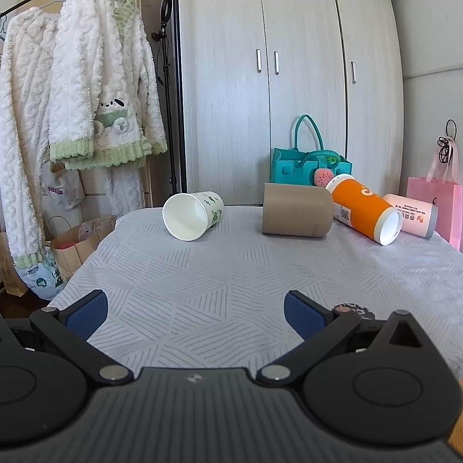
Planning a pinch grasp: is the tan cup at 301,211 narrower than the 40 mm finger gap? No.
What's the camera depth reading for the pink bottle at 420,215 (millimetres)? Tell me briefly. Close to 348 mm.
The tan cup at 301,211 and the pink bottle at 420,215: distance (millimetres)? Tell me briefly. Just about 236 mm.
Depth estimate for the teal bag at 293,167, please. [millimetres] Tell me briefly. Roughly 868 mm from the viewpoint.
